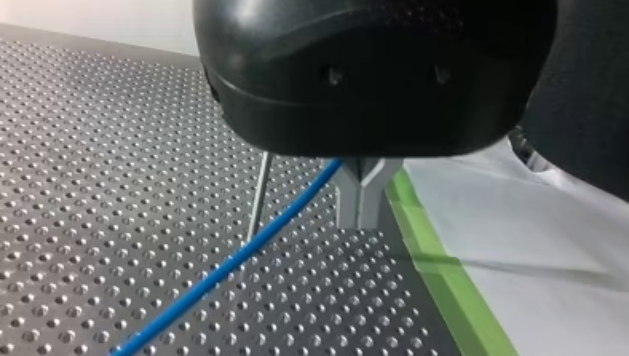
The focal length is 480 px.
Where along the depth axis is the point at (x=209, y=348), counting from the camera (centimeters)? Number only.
31.7
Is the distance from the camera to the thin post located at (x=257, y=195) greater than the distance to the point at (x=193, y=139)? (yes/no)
no
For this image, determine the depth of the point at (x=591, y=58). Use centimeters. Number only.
73.0
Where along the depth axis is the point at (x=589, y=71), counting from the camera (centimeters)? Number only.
73.1
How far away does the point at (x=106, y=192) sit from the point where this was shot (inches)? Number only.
17.1
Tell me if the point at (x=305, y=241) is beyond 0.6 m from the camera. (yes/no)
no
